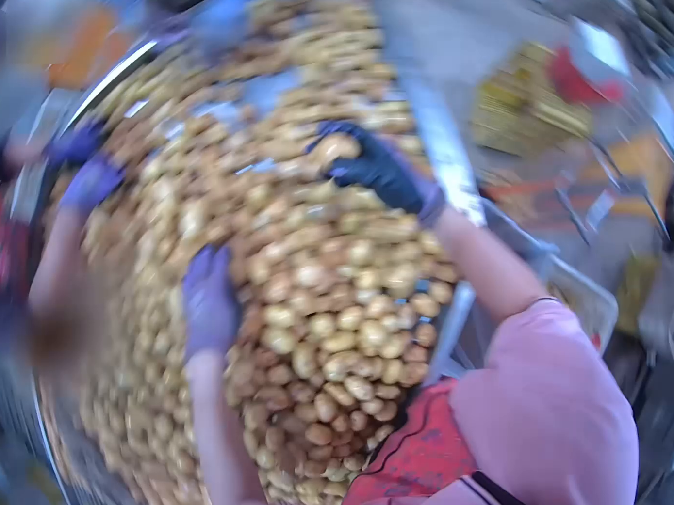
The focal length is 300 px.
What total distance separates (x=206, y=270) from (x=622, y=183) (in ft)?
3.680

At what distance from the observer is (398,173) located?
11.93 inches

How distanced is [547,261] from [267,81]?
2.708 feet

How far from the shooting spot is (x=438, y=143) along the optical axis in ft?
1.530

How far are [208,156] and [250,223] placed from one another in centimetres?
14.7

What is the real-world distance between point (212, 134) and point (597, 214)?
102.1 cm

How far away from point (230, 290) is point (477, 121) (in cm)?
137.3

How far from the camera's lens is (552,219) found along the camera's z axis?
44.75 inches

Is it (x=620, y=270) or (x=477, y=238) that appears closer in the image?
(x=477, y=238)

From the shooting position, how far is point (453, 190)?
46.9 centimetres

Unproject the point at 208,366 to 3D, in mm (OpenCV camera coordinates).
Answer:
(-156, 134, 319)

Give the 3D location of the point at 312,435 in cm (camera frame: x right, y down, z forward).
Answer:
(-4.5, 28.9, 41.2)

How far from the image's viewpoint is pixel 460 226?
0.316 meters

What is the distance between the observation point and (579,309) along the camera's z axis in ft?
3.040

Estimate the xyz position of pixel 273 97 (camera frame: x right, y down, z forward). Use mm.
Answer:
(-125, -289, 502)

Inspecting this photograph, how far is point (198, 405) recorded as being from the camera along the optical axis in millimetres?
303

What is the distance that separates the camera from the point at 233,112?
1.634 feet

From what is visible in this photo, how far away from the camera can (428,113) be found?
46.5 cm

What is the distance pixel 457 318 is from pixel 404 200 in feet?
0.851
